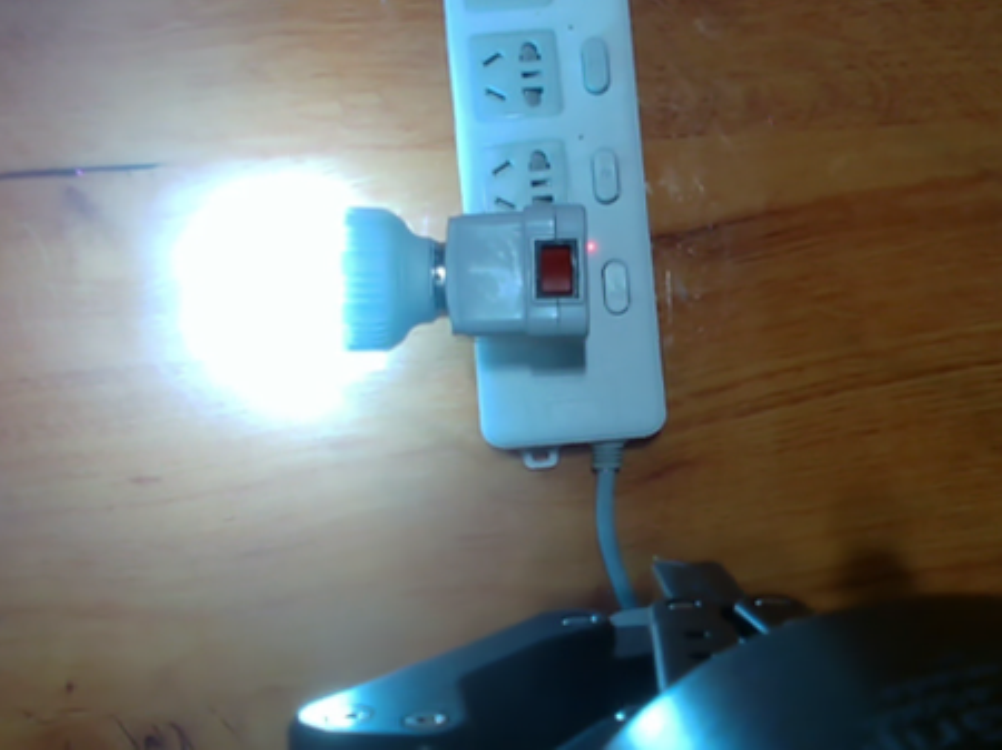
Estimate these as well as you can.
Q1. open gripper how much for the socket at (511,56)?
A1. Approx. 3.2 centimetres

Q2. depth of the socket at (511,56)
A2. Approx. 38.1 centimetres

